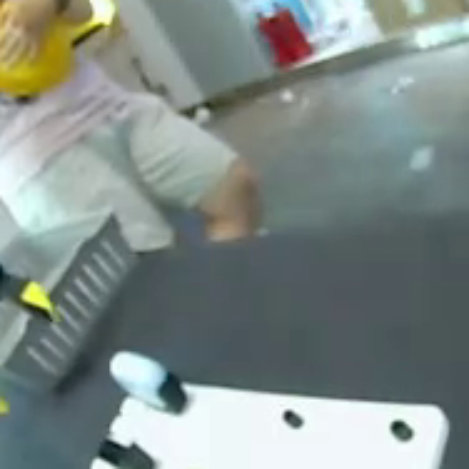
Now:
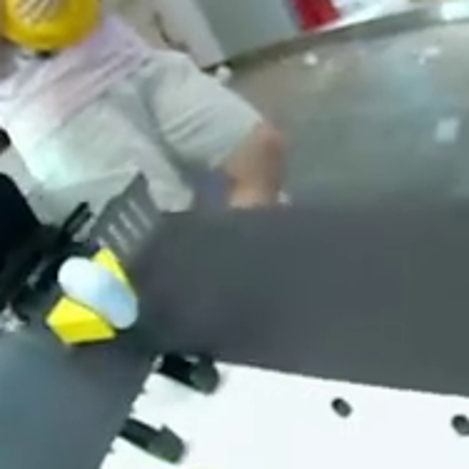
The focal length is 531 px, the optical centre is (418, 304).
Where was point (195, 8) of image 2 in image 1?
[172, 51]
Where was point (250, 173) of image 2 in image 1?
[229, 210]
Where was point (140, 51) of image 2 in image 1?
[116, 94]
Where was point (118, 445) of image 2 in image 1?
[97, 465]
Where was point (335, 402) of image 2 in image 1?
[286, 415]
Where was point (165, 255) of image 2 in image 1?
[138, 291]
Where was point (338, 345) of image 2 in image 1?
[292, 362]
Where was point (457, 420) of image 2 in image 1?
[397, 426]
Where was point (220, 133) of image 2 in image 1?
[195, 172]
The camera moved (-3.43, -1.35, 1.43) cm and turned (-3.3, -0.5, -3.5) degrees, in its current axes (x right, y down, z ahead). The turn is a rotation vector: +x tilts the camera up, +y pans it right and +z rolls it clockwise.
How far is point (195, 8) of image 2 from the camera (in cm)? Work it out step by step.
Match in image 1: (172, 51)
Lens distortion: too large to triangulate
Estimated depth ≈ 281.1 cm
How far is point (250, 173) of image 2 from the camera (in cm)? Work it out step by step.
Match in image 1: (229, 210)
Lens distortion: too large to triangulate
Estimated depth ≈ 112.2 cm
